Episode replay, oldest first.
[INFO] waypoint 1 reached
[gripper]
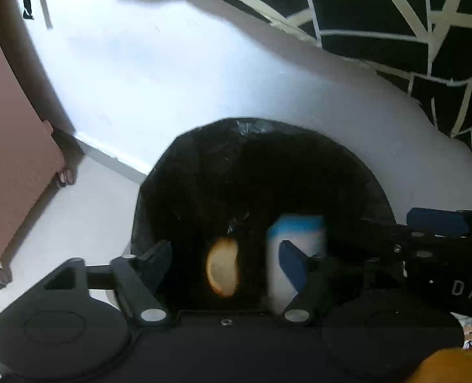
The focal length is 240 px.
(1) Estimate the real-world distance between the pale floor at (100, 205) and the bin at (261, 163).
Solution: 534 mm
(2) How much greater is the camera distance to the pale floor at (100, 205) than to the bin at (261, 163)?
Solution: 318 mm
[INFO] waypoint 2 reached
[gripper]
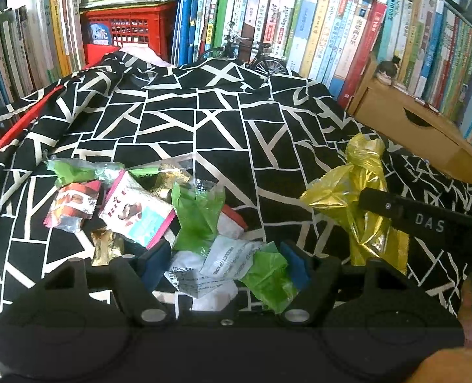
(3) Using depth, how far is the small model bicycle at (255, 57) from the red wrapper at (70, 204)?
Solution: 389 mm
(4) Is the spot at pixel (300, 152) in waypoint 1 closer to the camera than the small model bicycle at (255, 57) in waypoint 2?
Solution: Yes
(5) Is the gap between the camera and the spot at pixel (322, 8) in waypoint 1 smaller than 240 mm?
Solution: Yes
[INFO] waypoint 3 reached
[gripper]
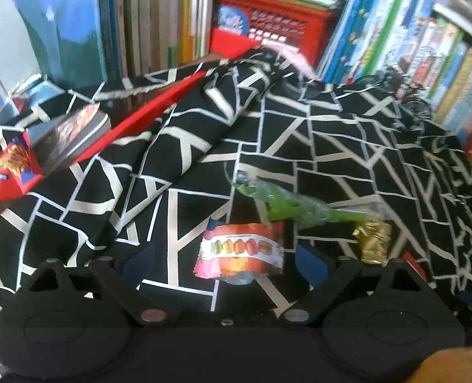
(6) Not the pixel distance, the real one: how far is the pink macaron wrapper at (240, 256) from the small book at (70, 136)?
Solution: 208 mm
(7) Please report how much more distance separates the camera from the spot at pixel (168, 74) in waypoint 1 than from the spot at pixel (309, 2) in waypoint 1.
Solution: 172 mm
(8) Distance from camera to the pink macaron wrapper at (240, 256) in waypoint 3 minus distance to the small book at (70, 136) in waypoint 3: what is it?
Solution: -29 mm
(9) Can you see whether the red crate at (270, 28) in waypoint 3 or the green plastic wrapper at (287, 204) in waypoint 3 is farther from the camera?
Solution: The red crate
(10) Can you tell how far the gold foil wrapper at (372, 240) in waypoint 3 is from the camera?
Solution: 207 mm
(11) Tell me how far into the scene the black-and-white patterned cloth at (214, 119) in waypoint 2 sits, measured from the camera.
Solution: 360 mm
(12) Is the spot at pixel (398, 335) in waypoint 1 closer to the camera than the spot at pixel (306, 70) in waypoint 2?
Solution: Yes
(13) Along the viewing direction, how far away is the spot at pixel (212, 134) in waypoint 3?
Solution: 258 mm
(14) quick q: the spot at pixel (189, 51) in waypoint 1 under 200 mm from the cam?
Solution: No
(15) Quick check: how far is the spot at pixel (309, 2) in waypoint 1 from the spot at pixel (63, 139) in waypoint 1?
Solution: 829 mm
